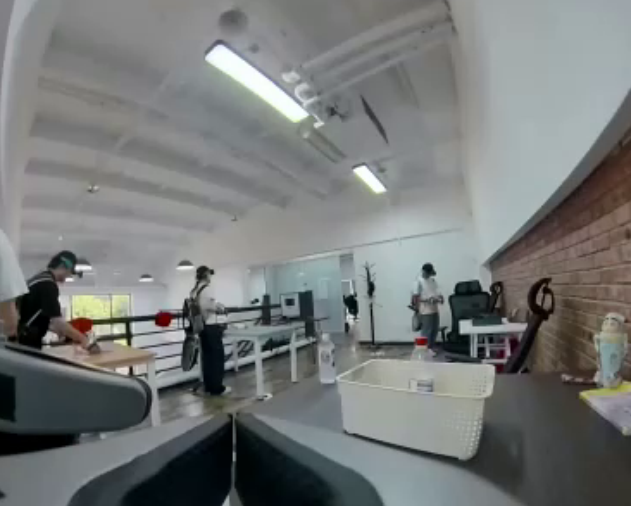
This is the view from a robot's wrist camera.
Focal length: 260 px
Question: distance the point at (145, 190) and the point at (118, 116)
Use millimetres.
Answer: 2119 mm.

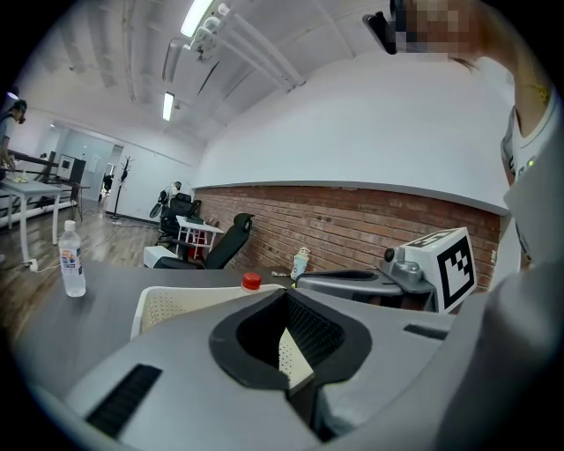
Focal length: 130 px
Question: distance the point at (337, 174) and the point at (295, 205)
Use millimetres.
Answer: 438 mm.

